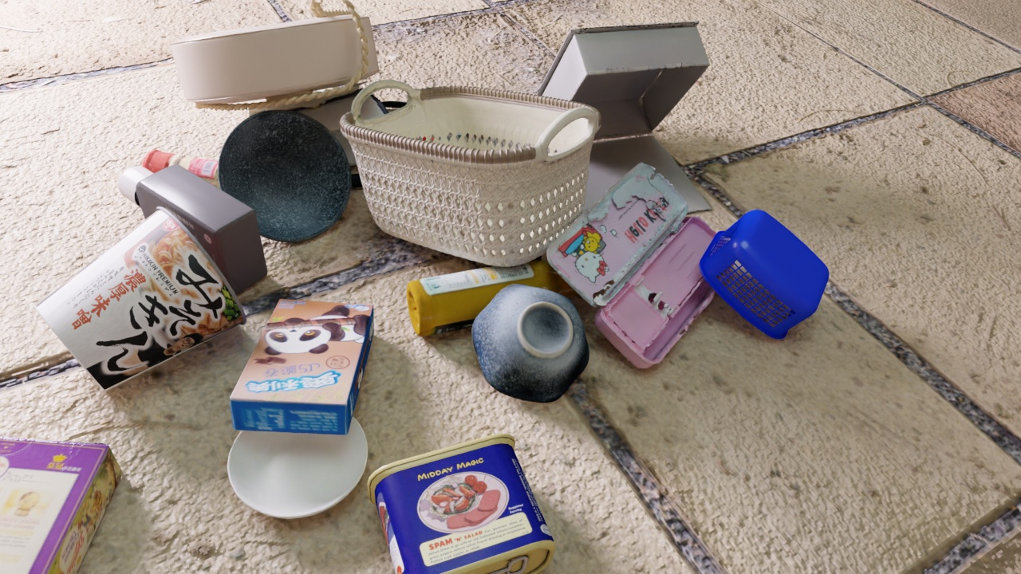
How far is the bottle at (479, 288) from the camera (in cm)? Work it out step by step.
Edge pixels: (409, 314), (562, 278)
Physical size ≈ 15.1 cm
Size in pixels = √((562 - 409)² + (314 - 278)²) = 157 px
Focal length ≈ 730 px
Depth = focal length × physical size / size in pixels = 730 × 15.1 / 157 = 70.2 cm
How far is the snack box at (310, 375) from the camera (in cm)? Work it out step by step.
Edge pixels: (235, 429), (372, 308)
Physical size ≈ 15.3 cm
Size in pixels = √((372 - 235)² + (429 - 308)²) = 183 px
Depth = focal length × physical size / size in pixels = 730 × 15.3 / 183 = 61.0 cm
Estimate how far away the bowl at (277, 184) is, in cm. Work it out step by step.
Edge pixels: (218, 176), (351, 176)
Physical size ≈ 14.2 cm
Size in pixels = 351 - 218 = 133 px
Depth = focal length × physical size / size in pixels = 730 × 14.2 / 133 = 77.9 cm
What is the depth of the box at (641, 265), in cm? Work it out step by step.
Edge pixels: (579, 215), (686, 331)
Physical size ≈ 15.7 cm
Size in pixels = √((686 - 579)² + (331 - 215)²) = 158 px
Depth = focal length × physical size / size in pixels = 730 × 15.7 / 158 = 72.5 cm
